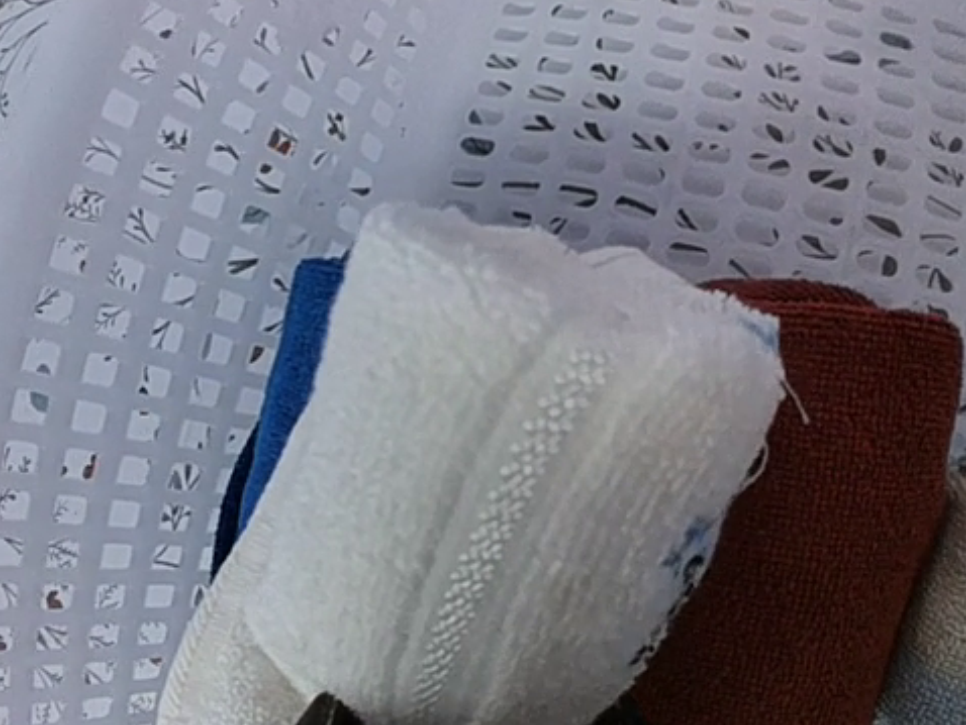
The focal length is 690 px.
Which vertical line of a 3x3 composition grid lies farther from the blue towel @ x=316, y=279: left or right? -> Right.
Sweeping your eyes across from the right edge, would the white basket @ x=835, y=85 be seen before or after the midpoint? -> Before.
